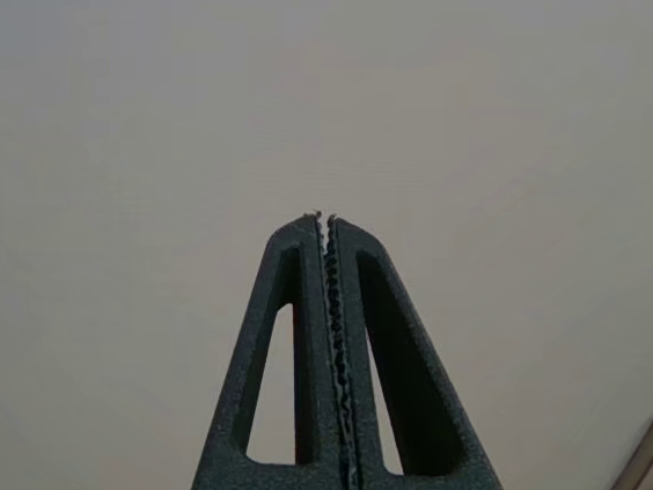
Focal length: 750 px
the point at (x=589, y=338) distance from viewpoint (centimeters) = 62.3
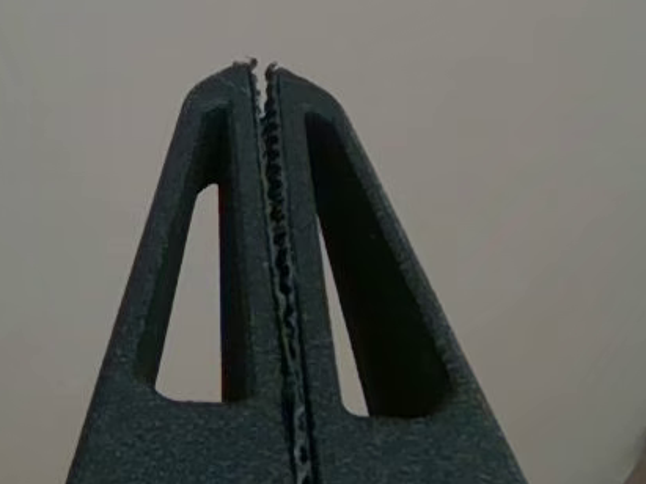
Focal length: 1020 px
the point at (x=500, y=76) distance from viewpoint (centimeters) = 55.5
